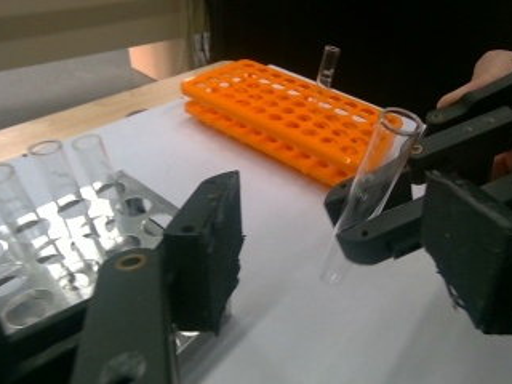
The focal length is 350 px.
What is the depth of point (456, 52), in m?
0.947
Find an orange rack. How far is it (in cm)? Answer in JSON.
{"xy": [301, 122], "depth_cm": 36.5}
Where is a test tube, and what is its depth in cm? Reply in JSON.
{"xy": [397, 128], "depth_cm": 11.9}
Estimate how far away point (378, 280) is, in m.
0.280
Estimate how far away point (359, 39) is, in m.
1.122
